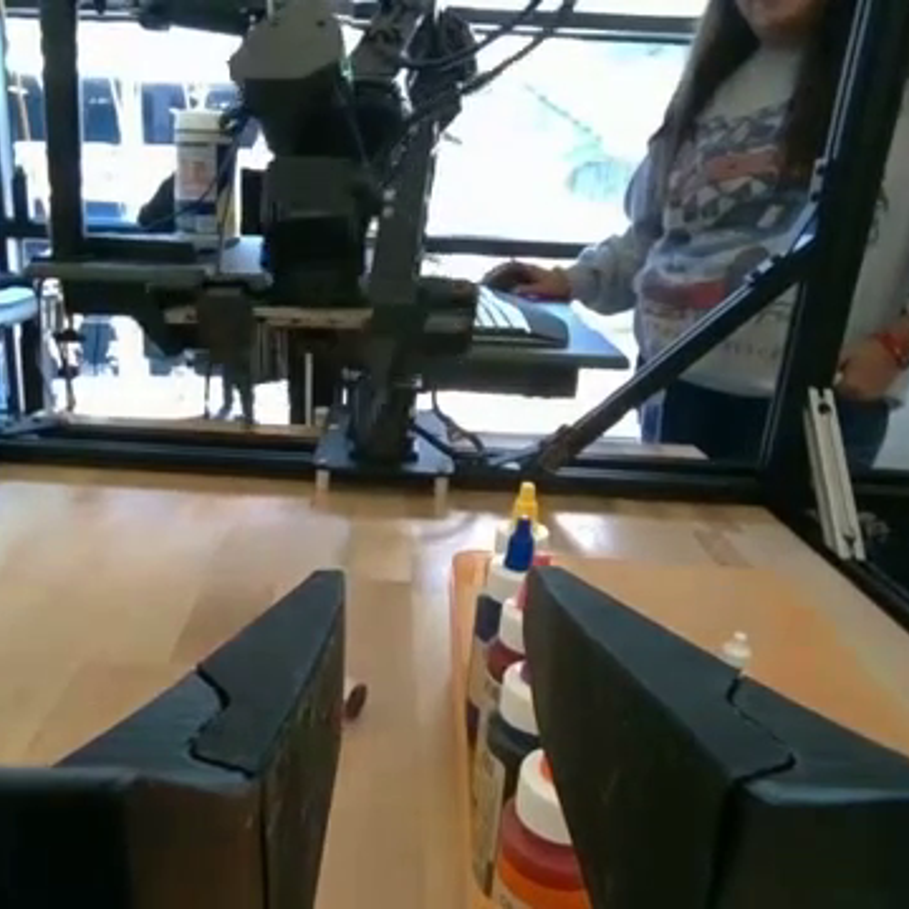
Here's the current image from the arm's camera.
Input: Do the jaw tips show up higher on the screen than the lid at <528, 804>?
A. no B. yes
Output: B
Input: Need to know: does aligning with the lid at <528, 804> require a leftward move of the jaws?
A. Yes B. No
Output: B
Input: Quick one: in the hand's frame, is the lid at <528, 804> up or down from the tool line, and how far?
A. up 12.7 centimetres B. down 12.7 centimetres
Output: B
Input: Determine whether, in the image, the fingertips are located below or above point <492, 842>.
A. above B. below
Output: A
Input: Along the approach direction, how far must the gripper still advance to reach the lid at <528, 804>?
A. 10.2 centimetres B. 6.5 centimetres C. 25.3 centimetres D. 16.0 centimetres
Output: A
